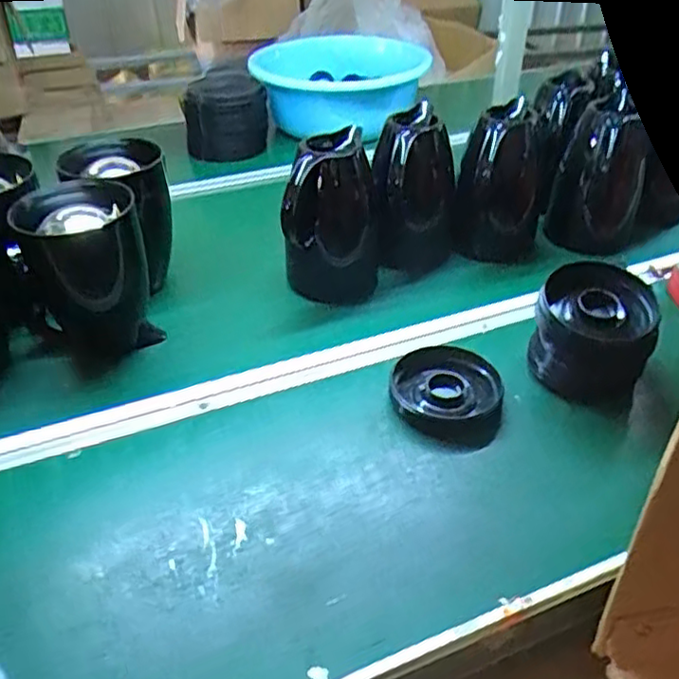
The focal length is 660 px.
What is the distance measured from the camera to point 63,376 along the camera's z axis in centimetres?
81.7

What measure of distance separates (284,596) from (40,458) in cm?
30.4

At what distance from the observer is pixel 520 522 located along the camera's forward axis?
1.990 feet

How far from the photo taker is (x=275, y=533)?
0.60m

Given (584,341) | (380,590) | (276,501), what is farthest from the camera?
(584,341)

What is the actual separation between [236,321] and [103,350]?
6.64 inches

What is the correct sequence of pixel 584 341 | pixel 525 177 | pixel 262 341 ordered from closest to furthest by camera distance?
pixel 584 341
pixel 262 341
pixel 525 177

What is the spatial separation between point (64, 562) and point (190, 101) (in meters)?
1.01

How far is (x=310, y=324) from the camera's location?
2.885ft

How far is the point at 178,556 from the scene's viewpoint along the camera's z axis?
585 millimetres

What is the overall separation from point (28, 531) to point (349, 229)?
55.1cm

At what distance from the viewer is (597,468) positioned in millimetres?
659

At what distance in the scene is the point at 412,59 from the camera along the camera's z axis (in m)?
1.66

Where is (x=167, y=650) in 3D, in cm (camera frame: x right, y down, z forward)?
(-13.6, 24.5, 52.1)

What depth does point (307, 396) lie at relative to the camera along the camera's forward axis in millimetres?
755

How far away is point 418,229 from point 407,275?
0.08 meters

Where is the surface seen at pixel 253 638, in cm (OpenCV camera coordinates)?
(-6.9, 23.9, 52.7)

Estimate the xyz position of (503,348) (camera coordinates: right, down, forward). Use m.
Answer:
(0.207, 0.011, 0.837)

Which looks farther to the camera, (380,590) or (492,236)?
(492,236)

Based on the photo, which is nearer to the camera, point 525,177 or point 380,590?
point 380,590

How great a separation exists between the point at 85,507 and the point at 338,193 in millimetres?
501

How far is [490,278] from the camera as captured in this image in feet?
3.20

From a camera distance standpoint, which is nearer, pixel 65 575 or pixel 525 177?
pixel 65 575
